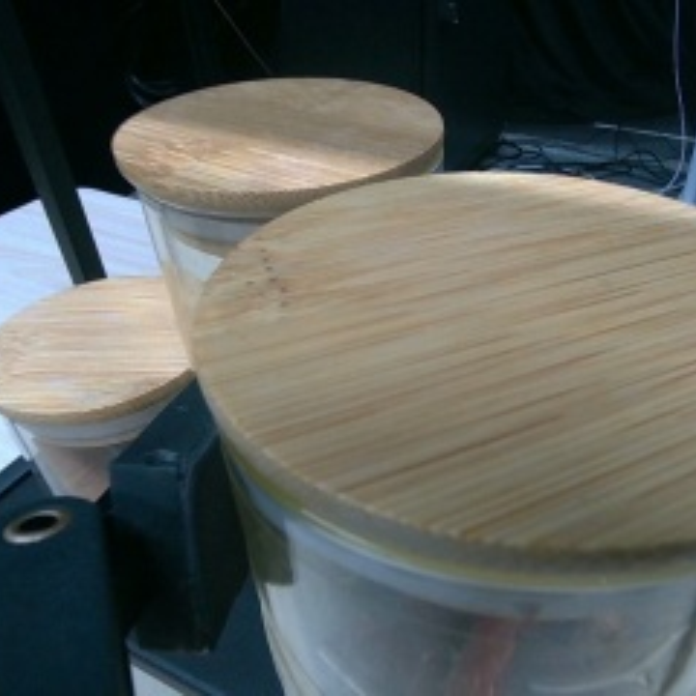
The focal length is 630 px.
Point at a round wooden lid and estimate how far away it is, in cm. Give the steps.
Position in the image: (242, 149)
Opposite edges: (114, 147), (442, 147)
Apparent span = 442 - 114 = 328 px
Real span ~ 6.3 cm
Depth = focal length * real span / apparent span = 630 * 6.3 / 328 = 12.1 cm
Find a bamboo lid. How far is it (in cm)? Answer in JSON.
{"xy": [79, 363], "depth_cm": 17.0}
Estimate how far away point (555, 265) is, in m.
0.078
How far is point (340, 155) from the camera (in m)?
0.117
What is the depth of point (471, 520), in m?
0.049
